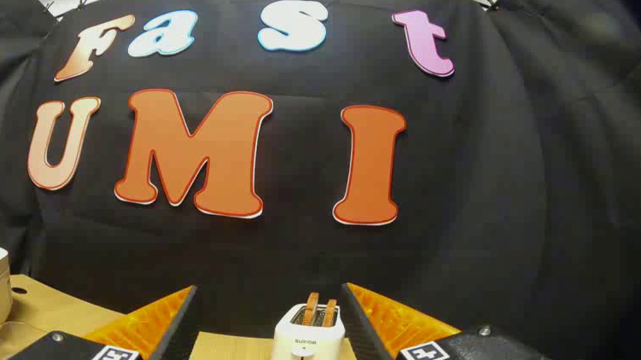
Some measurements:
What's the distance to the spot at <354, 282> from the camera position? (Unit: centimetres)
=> Roughly 61.0 centimetres
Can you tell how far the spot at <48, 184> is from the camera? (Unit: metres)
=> Roughly 0.452 metres
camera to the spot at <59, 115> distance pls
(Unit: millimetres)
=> Roughly 479 millimetres
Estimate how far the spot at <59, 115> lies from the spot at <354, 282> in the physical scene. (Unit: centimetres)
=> Roughly 95.8 centimetres
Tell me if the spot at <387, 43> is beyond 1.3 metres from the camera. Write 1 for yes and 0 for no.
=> 0
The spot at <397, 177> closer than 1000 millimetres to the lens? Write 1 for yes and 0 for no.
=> 1
